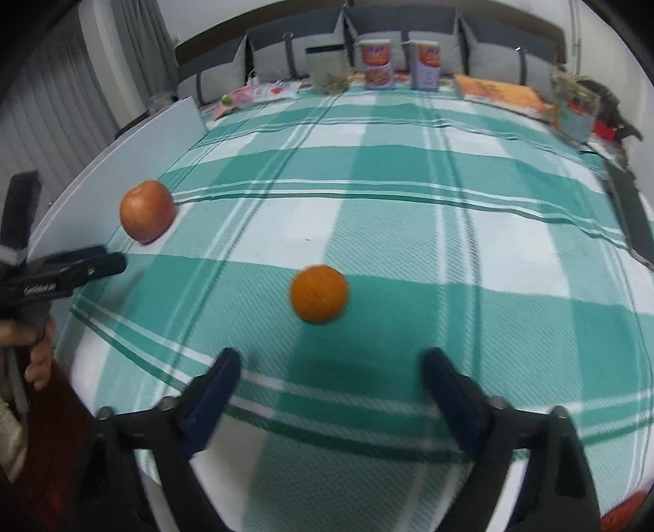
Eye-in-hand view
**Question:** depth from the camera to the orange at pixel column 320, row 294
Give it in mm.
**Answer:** about 127 millimetres

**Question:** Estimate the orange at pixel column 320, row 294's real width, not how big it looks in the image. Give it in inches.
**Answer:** about 1.2 inches

